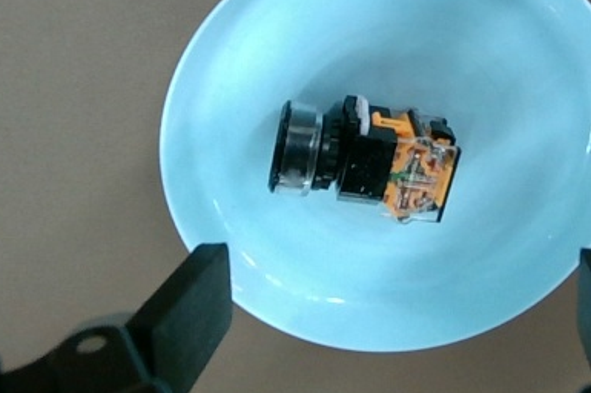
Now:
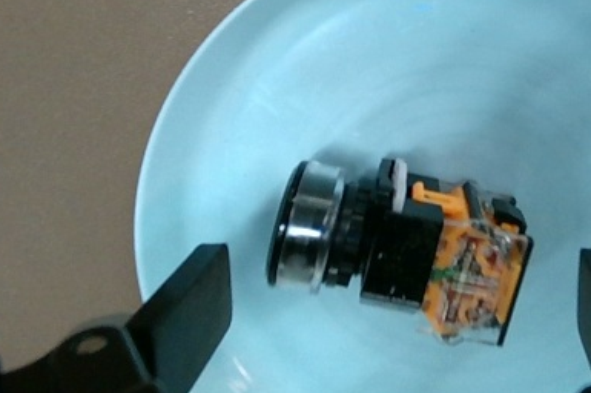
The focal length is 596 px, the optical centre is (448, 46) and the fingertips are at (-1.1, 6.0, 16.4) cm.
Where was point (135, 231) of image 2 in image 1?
[160, 158]
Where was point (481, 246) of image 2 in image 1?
[424, 155]
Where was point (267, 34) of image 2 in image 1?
[253, 4]
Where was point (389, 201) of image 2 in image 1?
[357, 128]
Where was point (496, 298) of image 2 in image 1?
[435, 190]
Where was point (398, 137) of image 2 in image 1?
[357, 77]
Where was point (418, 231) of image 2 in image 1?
[379, 147]
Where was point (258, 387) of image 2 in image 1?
[262, 270]
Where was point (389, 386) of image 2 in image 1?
[356, 258]
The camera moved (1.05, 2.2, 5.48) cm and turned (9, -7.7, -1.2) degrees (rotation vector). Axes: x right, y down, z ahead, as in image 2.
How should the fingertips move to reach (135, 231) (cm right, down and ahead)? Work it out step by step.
Same point in image 1: (160, 158)
Lens distortion: small
With the camera's turn undone = (160, 158) rotated by (-9, 7.7, 1.2) degrees = (241, 244)
Parallax in x = 241 - 135 = 106 px
Pixels from centre = 241 - 448 = -207 px
Depth = (focal length * move right - pixels from centre * move ahead) / parallax = (596 * 1.05 - (-207) * 5.48) / 106 = (625.8 - (-1134.36)) / 106 = 1760.16 / 106 = 16.6 cm
Right of the camera = (x - centre x) * depth / focal length = (135 - 448) * 16.6 / 596 = -8.7 cm
Down from the camera = (y - centre y) * depth / focal length = (231 - 46) * 16.6 / 596 = 5.2 cm
From the fingertips = (right, down, depth) - fingertips = (-8.7, 5.2, 16.6) - (-1.1, 6.0, 16.4) = (-7.6, -0.8, 0.2) cm
Between the fingers? no
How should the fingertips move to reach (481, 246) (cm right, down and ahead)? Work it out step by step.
Same point in image 1: (424, 155)
Lens distortion: small
With the camera's turn undone = (424, 155) rotated by (-9, 7.7, 1.2) degrees = (502, 256)
Parallax in x = 502 - 481 = 21 px
Pixels from centre = 502 - 448 = 54 px
Depth = (focal length * move right - pixels from centre * move ahead) / parallax = (596 * 1.05 - 54 * 5.48) / 21 = (625.8 - 295.92) / 21 = 329.88 / 21 = 15.7 cm
Right of the camera = (x - centre x) * depth / focal length = (481 - 448) * 15.7 / 596 = 0.9 cm
Down from the camera = (y - centre y) * depth / focal length = (246 - 46) * 15.7 / 596 = 5.3 cm
From the fingertips = (right, down, depth) - fingertips = (0.9, 5.3, 15.7) - (-1.1, 6.0, 16.4) = (2.0, -0.7, -0.7) cm
Between the fingers? yes
